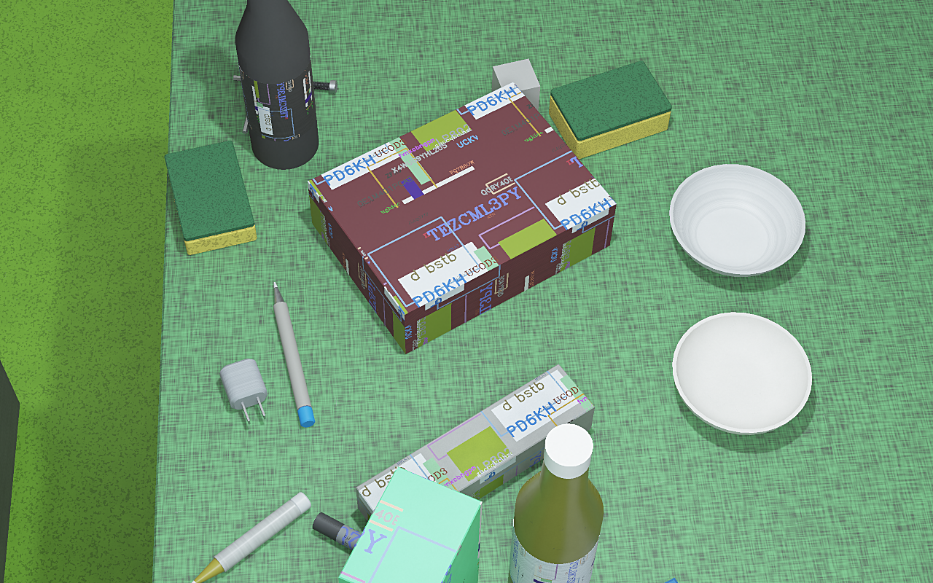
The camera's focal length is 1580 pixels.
From the camera's viewpoint, the closer of the sponge near [609, 109] and point [359, 504] is point [359, 504].
Measured from the camera, the plug near [243, 385] is 1.25 meters away.
Straight-line distance, the sponge near [609, 109] to the marker near [293, 360]: 0.36 meters.
The camera sees the marker near [293, 360] at a depth of 1.28 meters.
As the crow flies, the plug near [243, 385] to point [17, 295] is 1.15 meters.
Between point [17, 295] and point [504, 537], the one closer to the camera is point [504, 537].
The bowl near [741, 373] sits 1.28 meters from the camera.
Relative to the camera, point [417, 270] sits at a depth of 1.26 meters.
